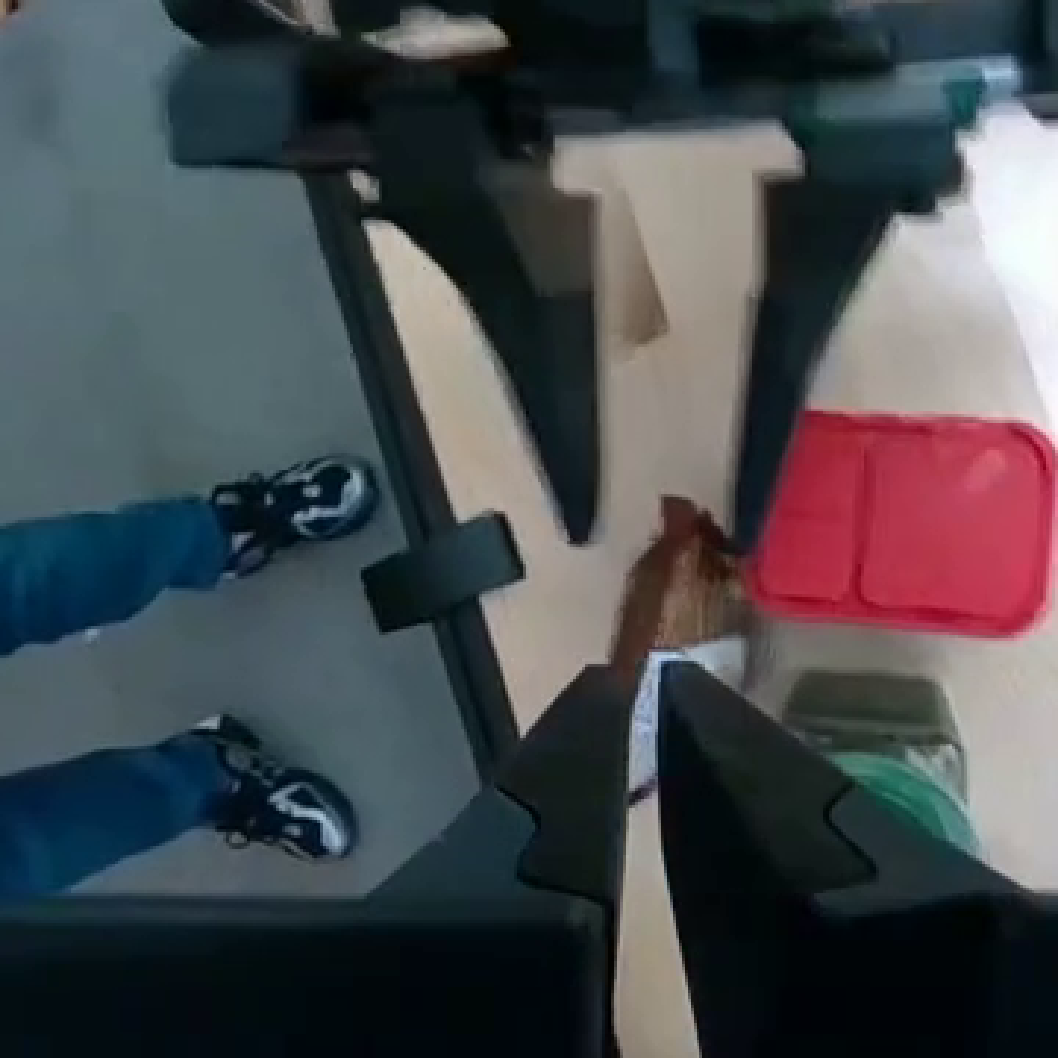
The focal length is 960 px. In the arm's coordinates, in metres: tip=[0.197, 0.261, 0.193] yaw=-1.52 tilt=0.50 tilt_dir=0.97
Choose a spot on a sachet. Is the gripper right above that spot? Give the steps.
Sachet: pixel (674, 577)
Going straight down, the gripper lands at: (797, 587)
Gap right in the image ≈ -0.022 m
Gap up in the image ≈ 0.004 m
Image right, in the arm's axes = (cos(yaw), sin(yaw)) = (cos(-1.52), sin(-1.52)) = (0.051, -0.999)
Image up, in the arm's axes = (-sin(yaw), cos(yaw)) = (0.999, 0.051)
Move = gap right * image right + gap up * image up = -0.022 * (0.051, -0.999) + 0.004 * (0.999, 0.051) = (0.003, 0.022) m
New position = tip + move = (0.197, 0.261) + (0.003, 0.022) = (0.200, 0.283) m
Length of the move = sqrt(0.003^2 + 0.022^2) = 0.022 m
Lined up (within 0.02 m)? 0.022 >= 0.02, so no
